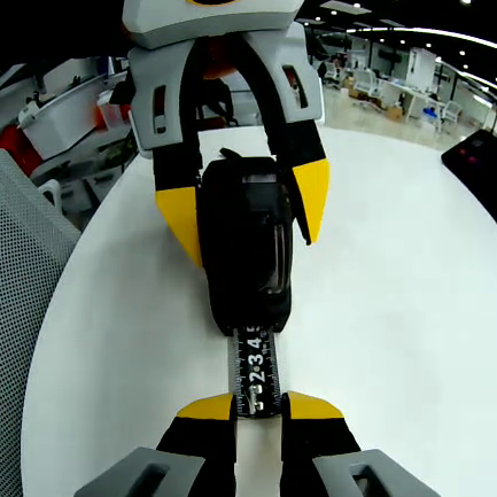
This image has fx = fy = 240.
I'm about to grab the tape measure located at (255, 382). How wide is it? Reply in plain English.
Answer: The physical width of the tape measure located at (255, 382) comes out to 2.5 centimetres.
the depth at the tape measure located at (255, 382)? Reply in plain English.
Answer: The distance between the lens and the tape measure located at (255, 382) is 12.0 centimetres.
